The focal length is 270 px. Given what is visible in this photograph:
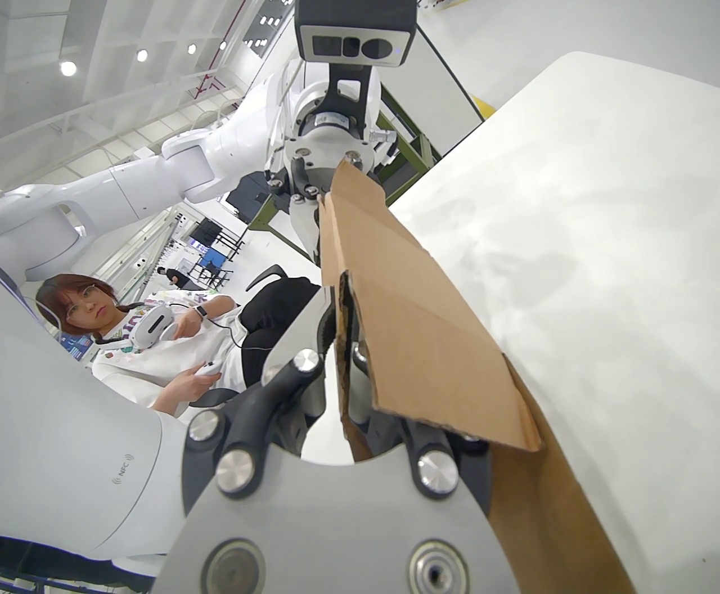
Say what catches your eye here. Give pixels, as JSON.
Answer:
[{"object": "cardboard wall", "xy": [418, 331]}]

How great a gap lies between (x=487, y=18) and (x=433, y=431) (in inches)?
121.10

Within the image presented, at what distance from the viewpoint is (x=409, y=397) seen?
0.070 m

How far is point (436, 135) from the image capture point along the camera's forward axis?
1.207 m

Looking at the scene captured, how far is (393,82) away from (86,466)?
140.9 centimetres

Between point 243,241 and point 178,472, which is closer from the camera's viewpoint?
point 178,472

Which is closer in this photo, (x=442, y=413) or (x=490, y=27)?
(x=442, y=413)

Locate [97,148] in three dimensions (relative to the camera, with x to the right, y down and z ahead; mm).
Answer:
(-4659, -2413, 4337)

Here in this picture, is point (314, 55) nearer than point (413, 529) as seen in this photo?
No

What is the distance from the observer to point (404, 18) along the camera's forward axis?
0.443ft

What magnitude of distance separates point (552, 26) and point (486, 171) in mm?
1723

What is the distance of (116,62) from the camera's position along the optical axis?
382.3cm

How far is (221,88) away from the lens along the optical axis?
220.50 inches

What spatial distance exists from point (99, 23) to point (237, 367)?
558.2 centimetres

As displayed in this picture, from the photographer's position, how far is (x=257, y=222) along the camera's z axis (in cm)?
110.3

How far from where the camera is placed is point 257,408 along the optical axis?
67 mm

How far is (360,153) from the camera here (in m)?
0.212

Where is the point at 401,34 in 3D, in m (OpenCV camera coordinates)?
(0.023, -0.138, 0.140)
